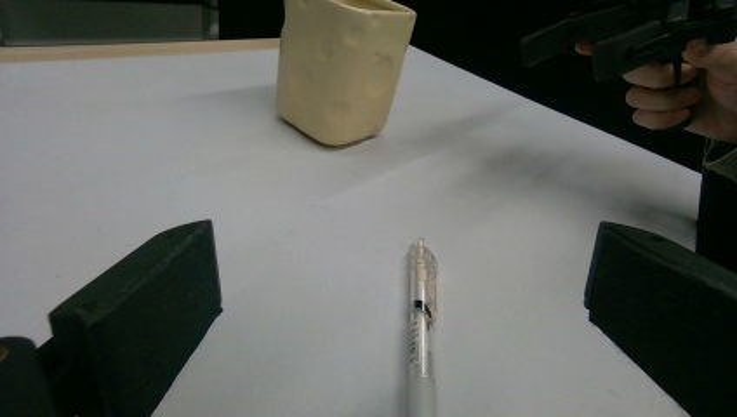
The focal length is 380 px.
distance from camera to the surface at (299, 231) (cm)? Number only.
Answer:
23.4
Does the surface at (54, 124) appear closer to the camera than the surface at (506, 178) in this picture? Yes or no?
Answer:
Yes.
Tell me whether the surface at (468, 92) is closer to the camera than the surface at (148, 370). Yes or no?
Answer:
No.
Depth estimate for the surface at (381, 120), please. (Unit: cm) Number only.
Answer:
34.2
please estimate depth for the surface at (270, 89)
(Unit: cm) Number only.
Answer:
38.6
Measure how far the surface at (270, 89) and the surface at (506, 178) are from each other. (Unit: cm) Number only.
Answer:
25.1
